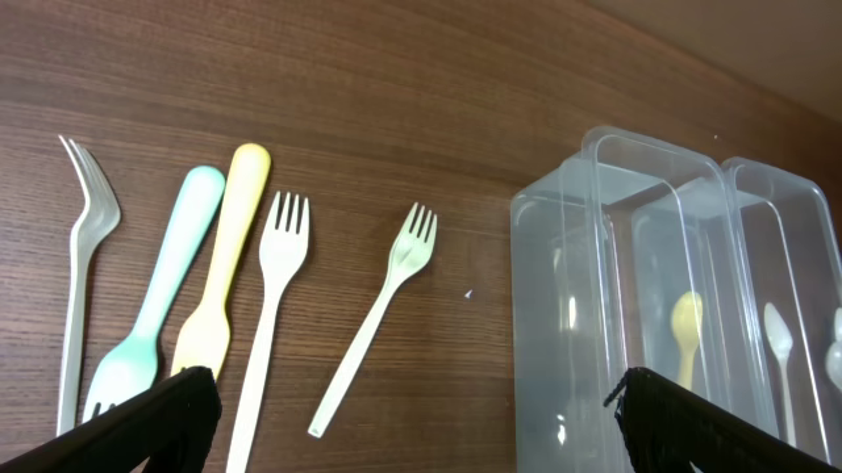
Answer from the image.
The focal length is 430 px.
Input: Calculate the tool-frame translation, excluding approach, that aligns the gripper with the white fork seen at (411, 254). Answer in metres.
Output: Left by 0.007 meters / down by 0.064 meters.
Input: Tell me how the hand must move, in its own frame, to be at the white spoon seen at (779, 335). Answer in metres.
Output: Right by 0.318 meters / down by 0.171 meters / forward by 0.229 meters.
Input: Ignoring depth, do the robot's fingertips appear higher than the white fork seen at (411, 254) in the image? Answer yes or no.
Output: No.
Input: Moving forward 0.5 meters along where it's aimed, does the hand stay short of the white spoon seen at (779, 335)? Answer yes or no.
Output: No.
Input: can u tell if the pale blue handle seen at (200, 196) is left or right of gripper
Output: Left.
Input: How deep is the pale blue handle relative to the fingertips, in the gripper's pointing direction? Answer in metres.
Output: ~0.162 meters.
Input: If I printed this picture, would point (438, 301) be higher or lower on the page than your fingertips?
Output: Higher.
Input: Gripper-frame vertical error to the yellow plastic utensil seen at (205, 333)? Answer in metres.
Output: Down by 0.077 meters.
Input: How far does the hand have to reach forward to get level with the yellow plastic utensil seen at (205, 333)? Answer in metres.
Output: ~0.115 meters.
